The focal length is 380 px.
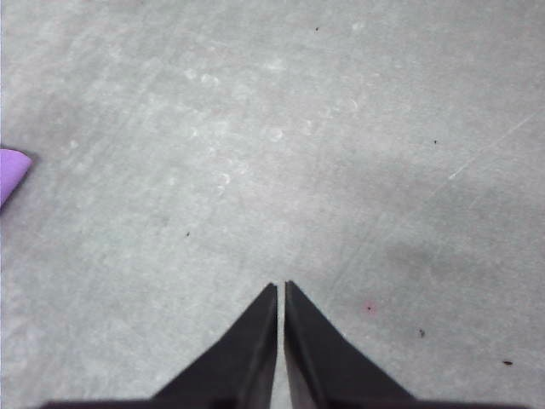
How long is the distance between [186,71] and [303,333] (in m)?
0.37

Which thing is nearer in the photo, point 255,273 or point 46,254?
point 255,273

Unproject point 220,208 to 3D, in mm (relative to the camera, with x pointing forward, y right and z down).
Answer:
(330, -51, 4)

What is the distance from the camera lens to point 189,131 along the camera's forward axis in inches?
14.54

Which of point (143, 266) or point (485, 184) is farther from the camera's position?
point (143, 266)

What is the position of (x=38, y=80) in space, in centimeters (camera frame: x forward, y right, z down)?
(44.0, -27.5, -14.0)

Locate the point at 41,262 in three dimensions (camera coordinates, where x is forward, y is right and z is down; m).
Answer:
(0.343, -0.211, 0.053)

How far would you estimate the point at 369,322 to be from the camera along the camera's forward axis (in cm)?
27.1

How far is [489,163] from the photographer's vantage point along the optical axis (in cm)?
30.0

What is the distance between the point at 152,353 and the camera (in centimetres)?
29.2

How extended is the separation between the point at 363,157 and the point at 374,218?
0.06 metres

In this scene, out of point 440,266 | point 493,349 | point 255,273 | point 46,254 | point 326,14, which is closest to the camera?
point 493,349

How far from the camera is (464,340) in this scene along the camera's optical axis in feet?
0.84

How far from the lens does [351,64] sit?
36.4 centimetres

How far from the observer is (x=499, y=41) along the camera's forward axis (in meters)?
0.34

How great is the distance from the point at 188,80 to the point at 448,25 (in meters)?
0.26

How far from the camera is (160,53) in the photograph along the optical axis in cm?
42.0

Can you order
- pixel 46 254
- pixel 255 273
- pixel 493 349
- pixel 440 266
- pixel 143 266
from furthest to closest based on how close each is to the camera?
pixel 46 254
pixel 143 266
pixel 255 273
pixel 440 266
pixel 493 349

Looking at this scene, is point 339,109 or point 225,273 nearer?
point 225,273

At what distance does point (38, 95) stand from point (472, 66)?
0.45 m

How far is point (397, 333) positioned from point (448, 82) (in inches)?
8.52

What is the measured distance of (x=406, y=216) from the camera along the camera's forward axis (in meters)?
0.30

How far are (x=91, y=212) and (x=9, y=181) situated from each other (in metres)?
0.09
